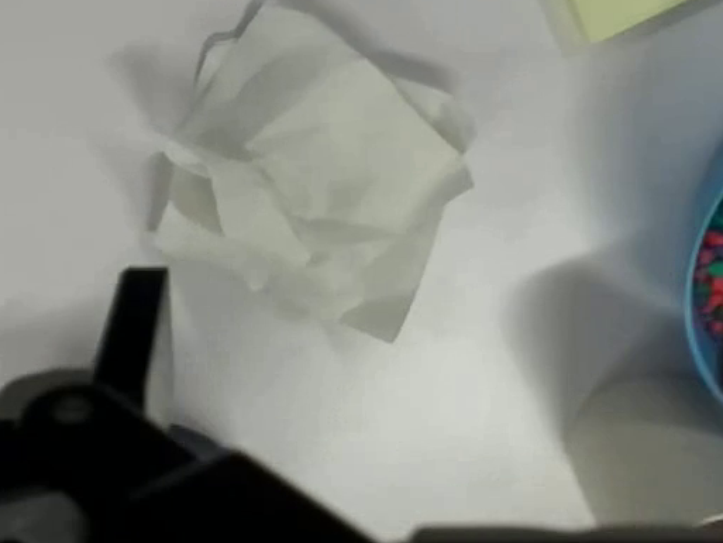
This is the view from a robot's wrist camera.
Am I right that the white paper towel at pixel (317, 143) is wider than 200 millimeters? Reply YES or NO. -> NO
